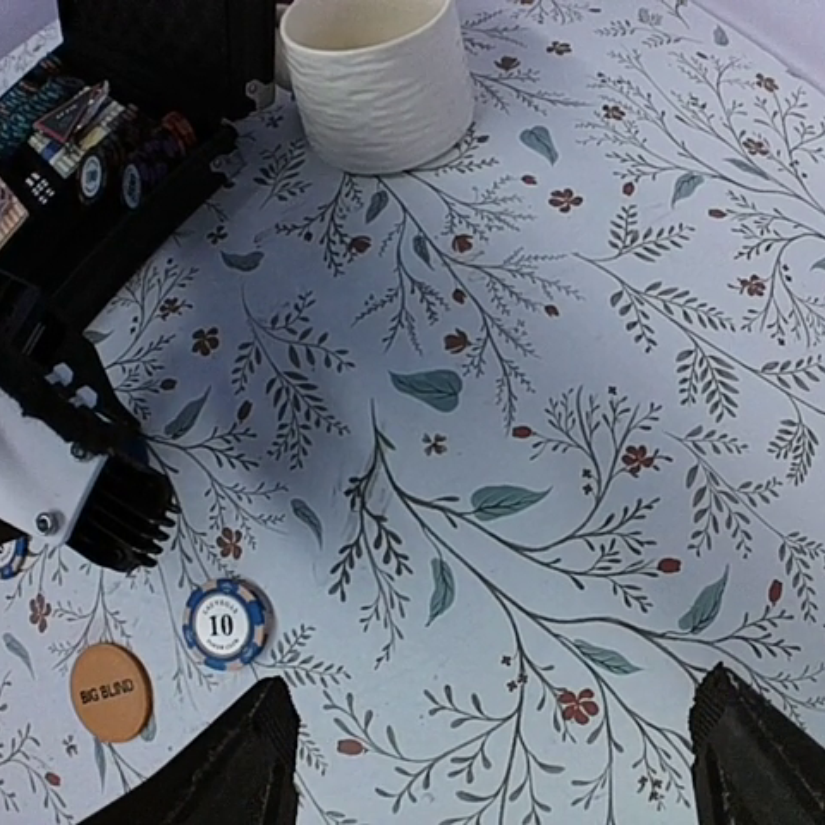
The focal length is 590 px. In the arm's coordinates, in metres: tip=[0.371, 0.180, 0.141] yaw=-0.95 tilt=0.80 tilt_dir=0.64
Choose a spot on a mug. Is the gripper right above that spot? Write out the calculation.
Mug: at (378, 73)
Spot straight below the gripper: (501, 661)
Error right in the picture ≈ -0.048 m
Error up in the picture ≈ 0.249 m
Picture right, in the arm's axes = (cos(yaw), sin(yaw)) = (cos(-0.95), sin(-0.95)) = (0.582, -0.813)
Picture up, in the arm's axes = (-sin(yaw), cos(yaw)) = (0.813, 0.582)
Move = error right · picture right + error up · picture up = -0.048 · (0.582, -0.813) + 0.249 · (0.813, 0.582) = (0.175, 0.184) m
Goal = tip + move = (0.371, 0.180) + (0.175, 0.184) = (0.546, 0.364) m
Distance to move = √(0.175² + 0.184²) = 0.254 m
Lined up (within 0.02 m)? 0.254 ≥ 0.02, so no
